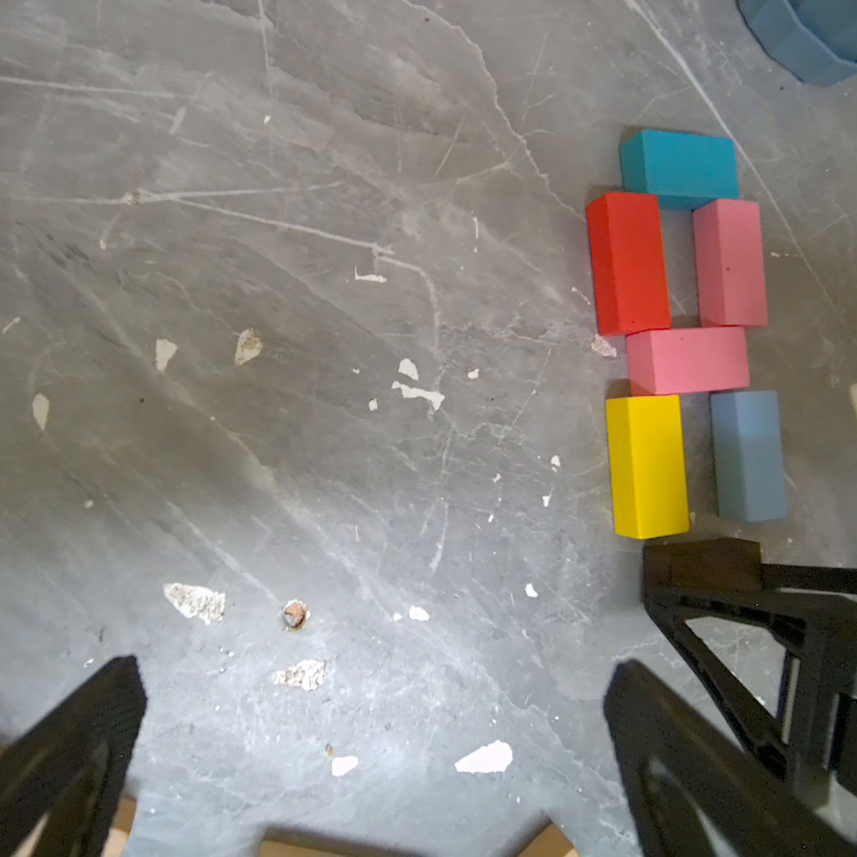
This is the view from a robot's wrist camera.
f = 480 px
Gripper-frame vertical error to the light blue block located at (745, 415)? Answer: 0.021 m down
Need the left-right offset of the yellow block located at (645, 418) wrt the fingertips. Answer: 0.129 m right
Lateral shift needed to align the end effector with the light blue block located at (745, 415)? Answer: 0.190 m right
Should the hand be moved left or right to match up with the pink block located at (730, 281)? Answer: right
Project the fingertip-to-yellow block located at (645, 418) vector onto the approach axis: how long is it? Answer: around 0.134 m
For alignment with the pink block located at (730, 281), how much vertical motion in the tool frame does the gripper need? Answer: 0.035 m up
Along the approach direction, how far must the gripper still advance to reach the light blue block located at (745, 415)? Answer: around 0.151 m
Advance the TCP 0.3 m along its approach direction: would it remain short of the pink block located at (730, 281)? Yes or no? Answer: no
